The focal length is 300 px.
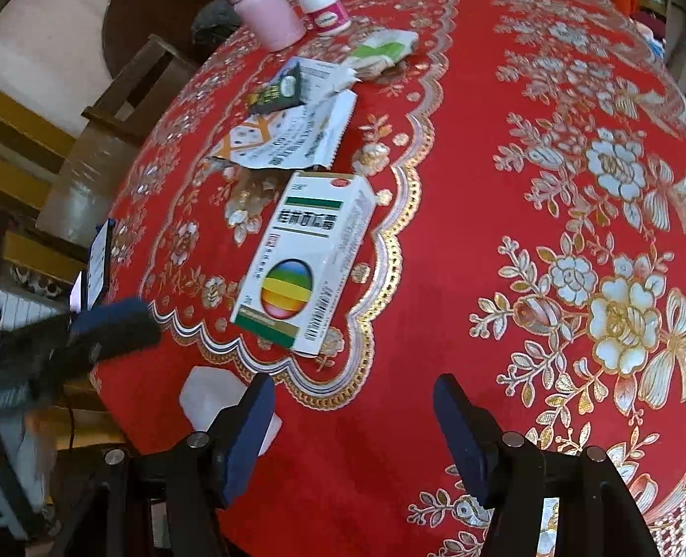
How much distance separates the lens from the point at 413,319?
0.155m

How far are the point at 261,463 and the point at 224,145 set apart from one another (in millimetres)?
238

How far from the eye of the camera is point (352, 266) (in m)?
0.181

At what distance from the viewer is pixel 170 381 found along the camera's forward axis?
8.67 inches

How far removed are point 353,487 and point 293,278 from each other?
0.392 ft

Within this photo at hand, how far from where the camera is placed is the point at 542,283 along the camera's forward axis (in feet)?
0.432

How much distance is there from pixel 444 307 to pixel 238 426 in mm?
114

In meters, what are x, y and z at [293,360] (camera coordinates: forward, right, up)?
(0.176, -0.030, -0.049)

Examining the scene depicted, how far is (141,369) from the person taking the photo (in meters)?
0.245

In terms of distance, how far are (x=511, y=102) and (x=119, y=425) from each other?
1.585ft

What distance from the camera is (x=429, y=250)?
164mm

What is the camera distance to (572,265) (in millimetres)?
127

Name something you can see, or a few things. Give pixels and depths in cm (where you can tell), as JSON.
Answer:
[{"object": "white block", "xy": [210, 391]}, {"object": "dark green snack wrapper", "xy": [276, 90], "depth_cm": 23.0}, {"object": "pink bottle", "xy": [267, 12]}, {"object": "white bottle", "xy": [323, 3]}]

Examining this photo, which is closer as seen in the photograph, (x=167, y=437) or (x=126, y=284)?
(x=167, y=437)

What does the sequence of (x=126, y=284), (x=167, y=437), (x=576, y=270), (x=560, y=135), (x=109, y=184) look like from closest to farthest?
(x=576, y=270) → (x=560, y=135) → (x=167, y=437) → (x=126, y=284) → (x=109, y=184)

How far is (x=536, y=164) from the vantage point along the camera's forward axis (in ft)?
0.499

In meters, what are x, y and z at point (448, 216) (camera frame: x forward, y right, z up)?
(0.166, 0.060, 0.037)

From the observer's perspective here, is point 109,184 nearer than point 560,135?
No
